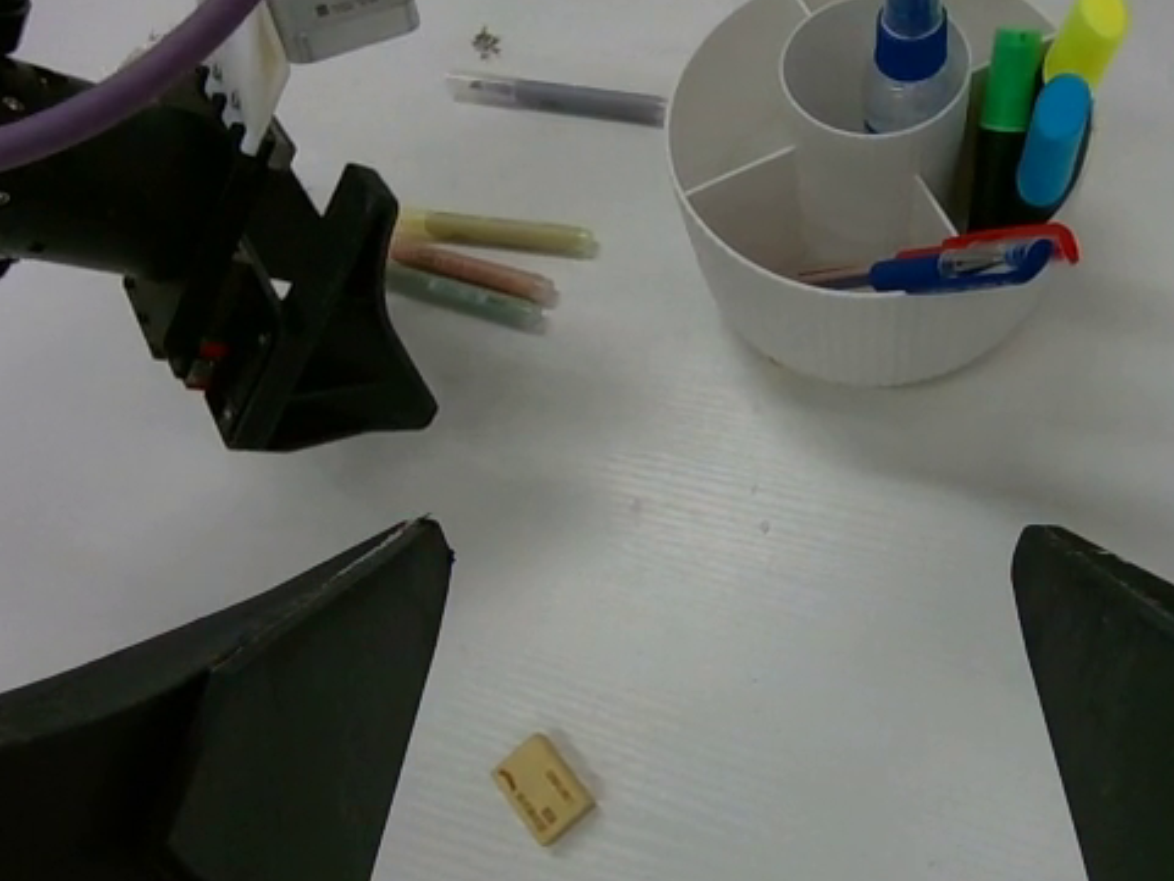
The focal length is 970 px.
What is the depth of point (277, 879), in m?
0.097
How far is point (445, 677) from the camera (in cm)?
36.9
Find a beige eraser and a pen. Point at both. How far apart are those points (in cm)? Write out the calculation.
Beige eraser: at (540, 787), depth ≈ 33.7 cm
Pen: at (484, 91), depth ≈ 48.2 cm
Difference across the image ≈ 29.8 cm
Depth difference = 48.2 − 33.7 = 14.5 cm
Distance = √(difference across the image² + depth difference²) = √(29.8² + 14.5²) = 33.1 cm
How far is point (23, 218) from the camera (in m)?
0.266
